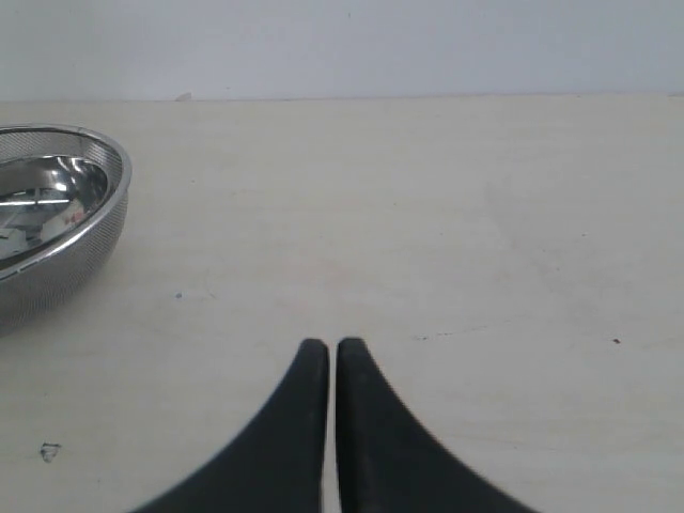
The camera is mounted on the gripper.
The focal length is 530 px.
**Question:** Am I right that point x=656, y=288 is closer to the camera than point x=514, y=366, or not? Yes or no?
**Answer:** no

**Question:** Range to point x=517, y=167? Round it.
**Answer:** 20 in, roughly.

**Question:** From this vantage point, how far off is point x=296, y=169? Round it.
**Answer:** The camera is 21 in from point x=296, y=169.

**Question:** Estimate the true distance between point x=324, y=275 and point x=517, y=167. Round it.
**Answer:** Close to 9 in.

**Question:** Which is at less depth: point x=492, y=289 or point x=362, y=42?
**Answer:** Point x=492, y=289 sits closer.

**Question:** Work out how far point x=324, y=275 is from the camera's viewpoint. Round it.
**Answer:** It's about 15 in away.

